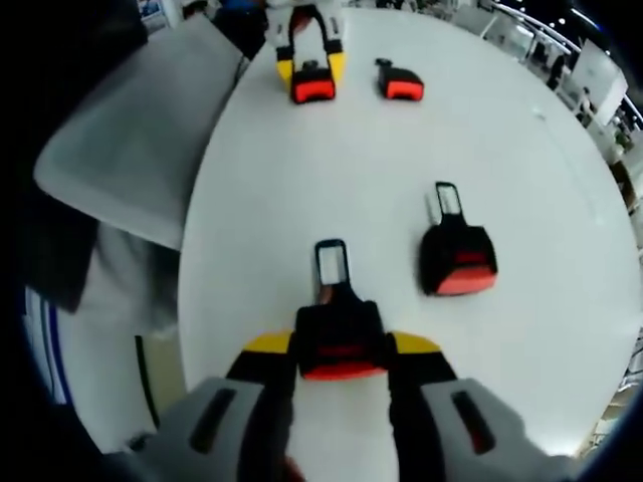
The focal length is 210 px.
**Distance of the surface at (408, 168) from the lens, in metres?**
I'd say 0.176 m.

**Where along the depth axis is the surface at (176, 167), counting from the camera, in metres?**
Estimated at 0.180 m.

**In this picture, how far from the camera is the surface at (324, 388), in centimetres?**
Maybe 12.0 cm.

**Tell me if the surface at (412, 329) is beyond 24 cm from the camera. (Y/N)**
N

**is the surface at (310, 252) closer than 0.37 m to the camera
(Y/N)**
Y

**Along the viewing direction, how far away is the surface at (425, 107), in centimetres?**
21.1 cm from the camera.

